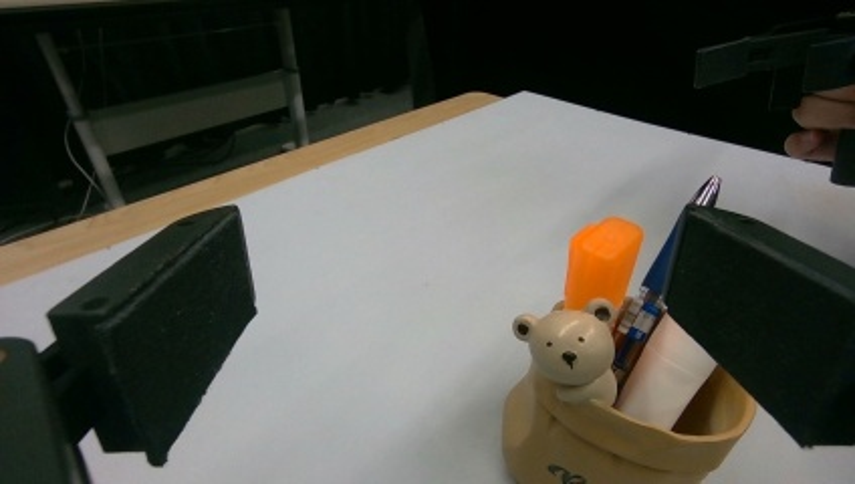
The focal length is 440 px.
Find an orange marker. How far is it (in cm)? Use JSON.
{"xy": [607, 243], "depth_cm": 16.3}
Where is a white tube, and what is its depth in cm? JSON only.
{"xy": [674, 366], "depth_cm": 16.6}
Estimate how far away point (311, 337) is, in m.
0.28
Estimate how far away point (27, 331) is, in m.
0.28
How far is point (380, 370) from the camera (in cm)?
25.6
